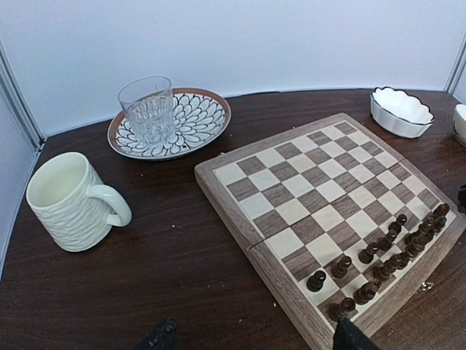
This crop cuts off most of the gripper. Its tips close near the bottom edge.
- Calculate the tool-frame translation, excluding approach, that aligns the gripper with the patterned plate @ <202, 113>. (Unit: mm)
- 97 mm left; 36 mm up
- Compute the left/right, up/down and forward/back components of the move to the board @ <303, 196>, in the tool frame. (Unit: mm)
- 56 mm right; 43 mm down; 223 mm forward
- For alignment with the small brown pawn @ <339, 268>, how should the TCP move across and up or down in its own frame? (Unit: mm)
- 80 mm right; 76 mm down
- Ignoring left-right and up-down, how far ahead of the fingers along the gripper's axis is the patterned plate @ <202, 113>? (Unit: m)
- 0.407 m
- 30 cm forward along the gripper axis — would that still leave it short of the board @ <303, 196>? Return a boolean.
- false
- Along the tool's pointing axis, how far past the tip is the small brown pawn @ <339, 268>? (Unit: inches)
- 5.0 in
